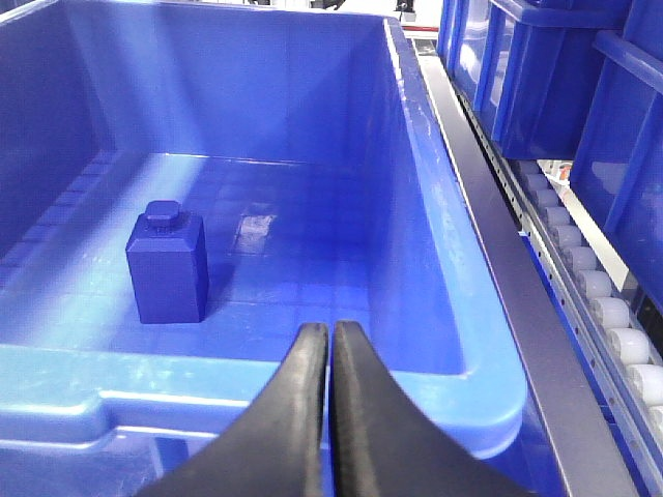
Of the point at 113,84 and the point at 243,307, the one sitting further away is the point at 113,84.
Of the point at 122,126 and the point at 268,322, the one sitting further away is the point at 122,126.
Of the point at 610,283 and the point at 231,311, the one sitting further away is the point at 610,283.
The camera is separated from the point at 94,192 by 21.1 in.
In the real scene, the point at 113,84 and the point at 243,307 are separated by 12.8 in, point to point.
